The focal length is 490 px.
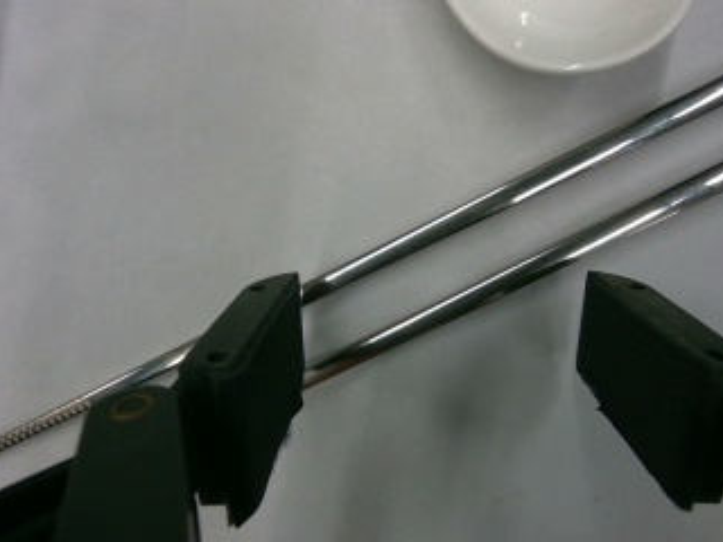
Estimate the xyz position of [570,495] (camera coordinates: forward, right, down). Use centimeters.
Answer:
(11.0, 4.9, 5.2)

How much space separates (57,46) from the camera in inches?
4.87

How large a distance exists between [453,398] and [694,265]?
6.4 centimetres

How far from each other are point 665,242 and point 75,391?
14.4 centimetres

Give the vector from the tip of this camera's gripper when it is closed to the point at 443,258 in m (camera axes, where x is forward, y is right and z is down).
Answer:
(0.001, 0.000, -0.010)

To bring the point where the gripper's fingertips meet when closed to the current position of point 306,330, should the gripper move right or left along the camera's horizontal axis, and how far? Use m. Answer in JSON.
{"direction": "left", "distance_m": 0.032}

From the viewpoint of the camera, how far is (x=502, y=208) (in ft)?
0.36

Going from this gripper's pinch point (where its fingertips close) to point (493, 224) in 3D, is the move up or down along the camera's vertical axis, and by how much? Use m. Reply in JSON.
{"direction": "up", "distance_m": 0.018}

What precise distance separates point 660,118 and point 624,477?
0.274 feet

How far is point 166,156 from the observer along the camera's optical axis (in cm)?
12.1

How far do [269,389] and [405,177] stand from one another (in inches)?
2.35

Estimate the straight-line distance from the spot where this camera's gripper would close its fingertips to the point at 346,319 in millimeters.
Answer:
23

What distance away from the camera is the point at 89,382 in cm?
12.4

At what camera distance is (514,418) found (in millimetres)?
111

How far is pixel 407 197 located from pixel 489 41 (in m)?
0.04

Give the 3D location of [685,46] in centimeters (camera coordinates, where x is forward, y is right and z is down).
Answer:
(10.5, 7.4, -5.1)

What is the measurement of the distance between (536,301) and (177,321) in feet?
0.28

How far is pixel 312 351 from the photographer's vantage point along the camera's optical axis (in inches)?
4.62

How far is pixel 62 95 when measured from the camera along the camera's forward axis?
4.87 inches

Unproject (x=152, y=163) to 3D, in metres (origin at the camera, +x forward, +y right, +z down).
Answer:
(0.121, -0.049, -0.026)

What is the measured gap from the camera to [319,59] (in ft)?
0.38

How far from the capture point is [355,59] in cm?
11.5
